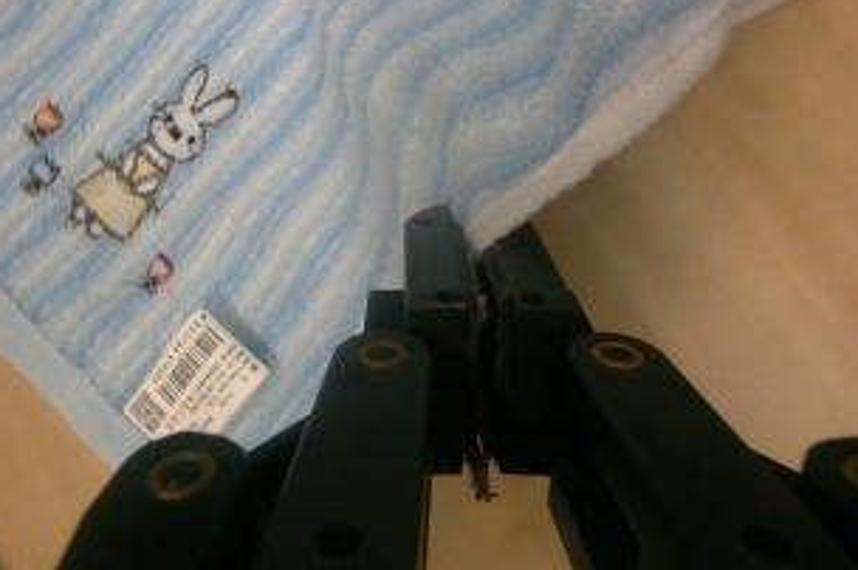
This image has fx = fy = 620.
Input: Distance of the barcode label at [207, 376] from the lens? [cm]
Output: Roughly 17.6 cm from the viewpoint.
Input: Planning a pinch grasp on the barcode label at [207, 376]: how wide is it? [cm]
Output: Just about 3.7 cm.
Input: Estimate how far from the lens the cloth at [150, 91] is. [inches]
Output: I'd estimate 7.4 in.
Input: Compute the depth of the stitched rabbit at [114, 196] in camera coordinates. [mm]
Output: That's 184 mm.
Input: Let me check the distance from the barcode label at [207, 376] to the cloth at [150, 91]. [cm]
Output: About 8.8 cm.
